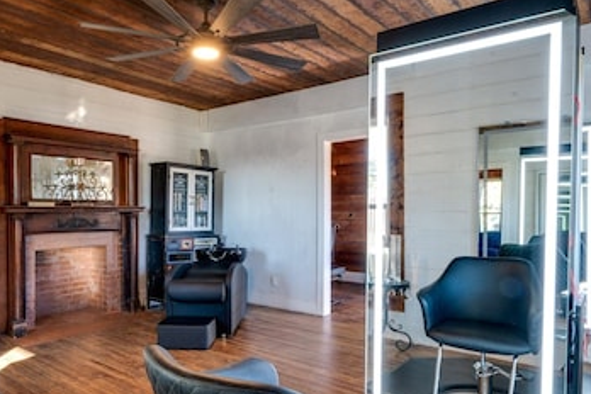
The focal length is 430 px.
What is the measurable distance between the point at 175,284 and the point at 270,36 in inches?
102

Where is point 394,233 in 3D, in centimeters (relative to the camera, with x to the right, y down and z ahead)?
(91, 36, 410)

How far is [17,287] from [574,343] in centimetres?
461

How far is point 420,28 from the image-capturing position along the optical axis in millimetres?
2032

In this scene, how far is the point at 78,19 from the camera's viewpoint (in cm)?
335

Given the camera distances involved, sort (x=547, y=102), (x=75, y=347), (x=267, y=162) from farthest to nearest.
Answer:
(x=267, y=162)
(x=75, y=347)
(x=547, y=102)

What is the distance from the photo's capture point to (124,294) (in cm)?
525

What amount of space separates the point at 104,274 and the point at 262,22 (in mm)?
3554

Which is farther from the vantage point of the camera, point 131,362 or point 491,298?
point 131,362

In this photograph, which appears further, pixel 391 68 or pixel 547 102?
pixel 391 68

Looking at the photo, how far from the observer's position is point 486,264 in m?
2.78

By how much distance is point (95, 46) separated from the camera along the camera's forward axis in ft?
12.8

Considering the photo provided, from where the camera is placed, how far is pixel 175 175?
219 inches

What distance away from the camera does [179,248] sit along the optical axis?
5.49 meters

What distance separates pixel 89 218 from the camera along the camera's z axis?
4842mm

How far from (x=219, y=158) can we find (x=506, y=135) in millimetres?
3875

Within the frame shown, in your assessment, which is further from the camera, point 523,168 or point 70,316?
point 70,316

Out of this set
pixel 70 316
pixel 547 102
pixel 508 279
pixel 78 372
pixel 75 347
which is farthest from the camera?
pixel 70 316

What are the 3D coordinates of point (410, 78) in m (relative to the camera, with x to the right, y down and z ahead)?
(0.76, -0.79, 3.04)

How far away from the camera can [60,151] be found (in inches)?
181

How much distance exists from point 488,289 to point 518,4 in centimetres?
164

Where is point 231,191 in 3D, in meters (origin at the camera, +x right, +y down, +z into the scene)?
(-0.94, -0.07, 6.17)

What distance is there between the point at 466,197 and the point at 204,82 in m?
3.11
